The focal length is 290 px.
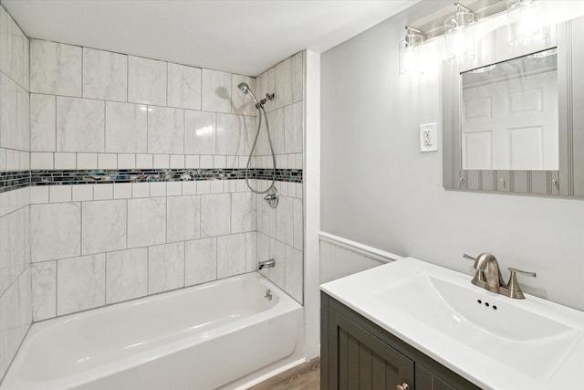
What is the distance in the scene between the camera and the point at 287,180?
2285mm

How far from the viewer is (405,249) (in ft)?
5.11

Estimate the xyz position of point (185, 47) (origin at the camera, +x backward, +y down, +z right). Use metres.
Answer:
(-2.02, -1.02, -0.74)

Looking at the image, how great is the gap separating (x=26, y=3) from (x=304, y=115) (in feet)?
5.27

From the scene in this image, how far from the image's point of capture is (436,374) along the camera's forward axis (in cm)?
81

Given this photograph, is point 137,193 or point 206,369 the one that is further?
point 137,193

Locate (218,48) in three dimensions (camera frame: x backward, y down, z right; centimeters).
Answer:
(-204, -103, -52)

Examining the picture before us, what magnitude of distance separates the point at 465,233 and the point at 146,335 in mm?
2262

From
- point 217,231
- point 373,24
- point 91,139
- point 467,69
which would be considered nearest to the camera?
point 467,69

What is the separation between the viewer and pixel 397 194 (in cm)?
159

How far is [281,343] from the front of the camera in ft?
6.67

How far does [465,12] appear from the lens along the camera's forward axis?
122cm

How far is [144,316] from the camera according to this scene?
2199mm

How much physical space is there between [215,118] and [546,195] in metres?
2.25

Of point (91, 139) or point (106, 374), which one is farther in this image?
point (91, 139)

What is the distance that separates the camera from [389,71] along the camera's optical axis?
1598 millimetres

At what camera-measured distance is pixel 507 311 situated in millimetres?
1033

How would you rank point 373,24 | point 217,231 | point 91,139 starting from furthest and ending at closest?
point 217,231, point 91,139, point 373,24

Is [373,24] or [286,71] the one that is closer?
[373,24]

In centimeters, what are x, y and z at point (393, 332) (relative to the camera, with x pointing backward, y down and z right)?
(-92, 43, 32)

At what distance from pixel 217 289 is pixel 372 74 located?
2.05 metres

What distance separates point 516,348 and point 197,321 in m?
2.16

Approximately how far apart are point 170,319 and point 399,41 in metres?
2.48
